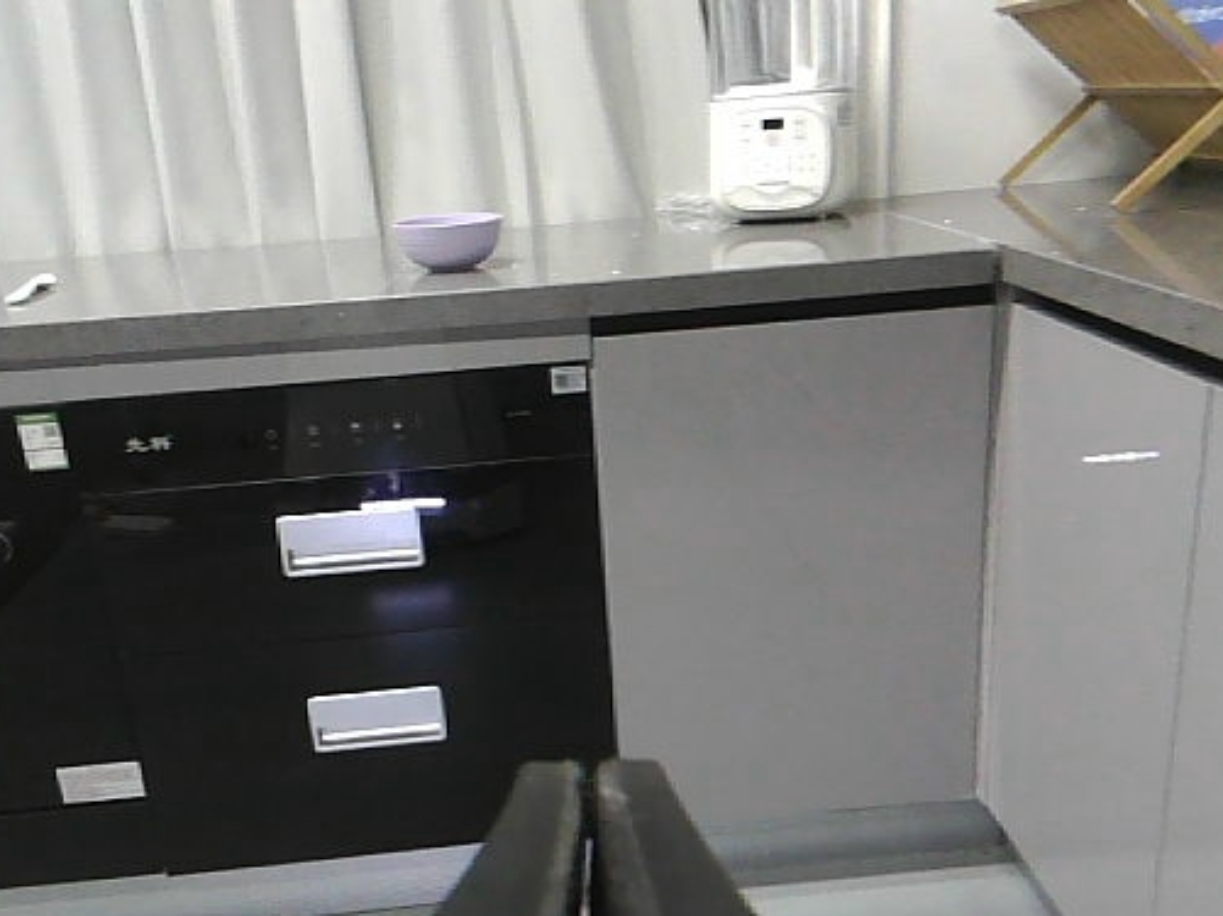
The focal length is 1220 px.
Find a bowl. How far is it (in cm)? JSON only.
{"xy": [447, 238], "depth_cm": 141.4}
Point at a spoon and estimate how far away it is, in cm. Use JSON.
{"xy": [28, 289], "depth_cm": 149.6}
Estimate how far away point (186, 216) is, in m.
1.878
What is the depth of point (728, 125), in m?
1.652
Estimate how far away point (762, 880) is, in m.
1.647
